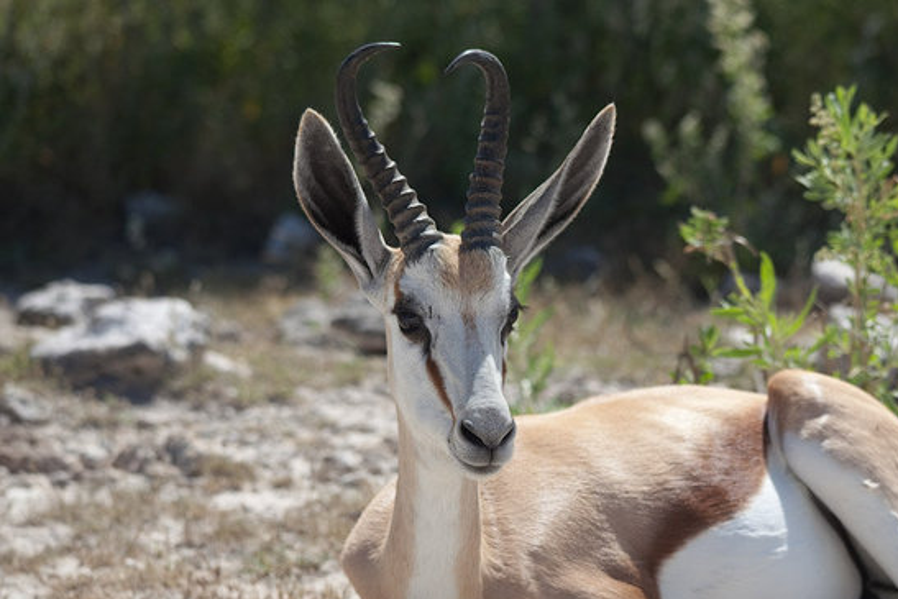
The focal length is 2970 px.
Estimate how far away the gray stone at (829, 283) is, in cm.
1810.9
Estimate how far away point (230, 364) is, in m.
17.422
